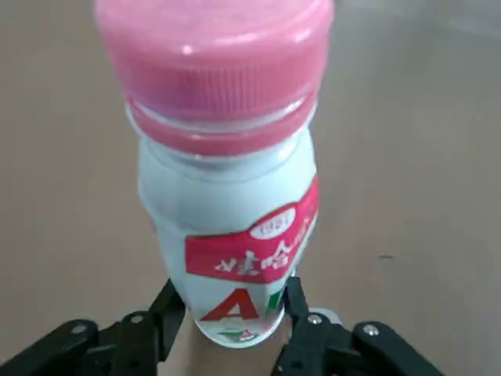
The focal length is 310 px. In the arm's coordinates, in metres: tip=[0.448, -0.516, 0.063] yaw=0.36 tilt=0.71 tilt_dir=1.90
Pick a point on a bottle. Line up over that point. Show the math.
Bottle: pixel (235, 189)
Going straight down, the gripper lands at: (235, 290)
Gap right in the picture ≈ 0.004 m
Gap up in the picture ≈ -0.005 m (measured parallel to the ground, though from here the point appears above the landing spot)
Picture right, in the arm's axes = (cos(yaw), sin(yaw)) = (cos(0.36), sin(0.36)) = (0.936, 0.352)
Picture up, in the arm's axes = (-sin(yaw), cos(yaw)) = (-0.352, 0.936)
Move = gap right · picture right + gap up · picture up = 0.004 · (0.936, 0.352) + (-0.005) · (-0.352, 0.936) = (0.006, -0.003) m
New position = tip + move = (0.448, -0.516) + (0.006, -0.003) = (0.454, -0.519) m
Distance to move = √(0.006² + (-0.003)²) = 0.007 m
Lined up already (within 0.02 m)? 0.007 < 0.02, so yes
